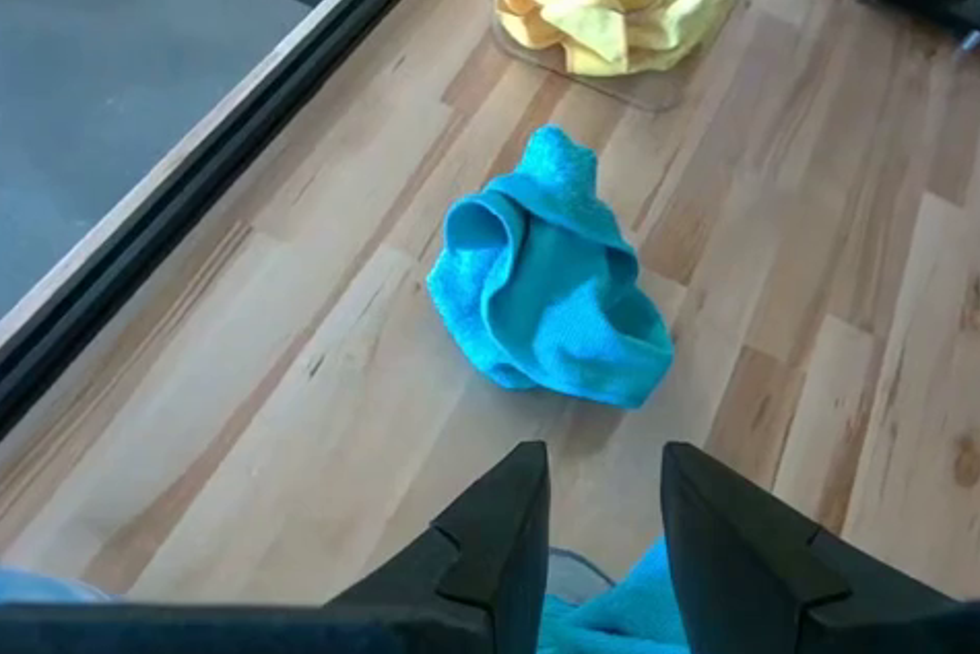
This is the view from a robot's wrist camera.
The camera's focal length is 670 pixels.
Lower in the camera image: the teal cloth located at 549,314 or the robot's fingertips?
The robot's fingertips.
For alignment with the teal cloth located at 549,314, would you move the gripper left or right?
left
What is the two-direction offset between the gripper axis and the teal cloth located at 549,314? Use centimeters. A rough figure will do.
left 1, down 4
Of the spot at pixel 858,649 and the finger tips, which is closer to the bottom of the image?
The spot at pixel 858,649.
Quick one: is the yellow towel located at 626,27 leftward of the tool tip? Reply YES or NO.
NO.
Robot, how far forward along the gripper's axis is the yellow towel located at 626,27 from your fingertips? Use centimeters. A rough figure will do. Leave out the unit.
39
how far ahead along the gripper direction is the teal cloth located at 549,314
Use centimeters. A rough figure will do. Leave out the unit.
23
